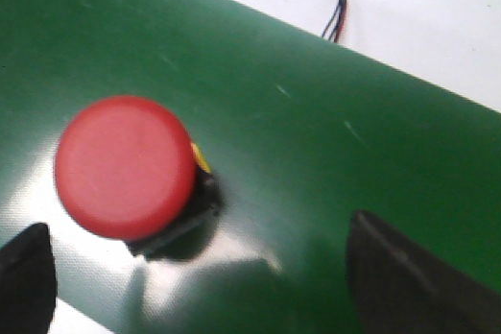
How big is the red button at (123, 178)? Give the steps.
Actual size ≈ 3.5 cm
Endpoints: (113, 238), (137, 96)
Size in pixels = sqrt((137 - 113)^2 + (238 - 96)^2) = 144 px
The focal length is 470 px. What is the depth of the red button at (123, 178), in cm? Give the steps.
Depth = focal length * actual size / size in pixels = 470 * 3.5 / 144 = 11.4 cm
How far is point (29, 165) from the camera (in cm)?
20.3
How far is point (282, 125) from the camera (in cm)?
20.1
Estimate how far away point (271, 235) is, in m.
0.188
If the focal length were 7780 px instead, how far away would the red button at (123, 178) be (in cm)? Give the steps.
Depth = focal length * actual size / size in pixels = 7780 * 3.5 / 144 = 189.1 cm
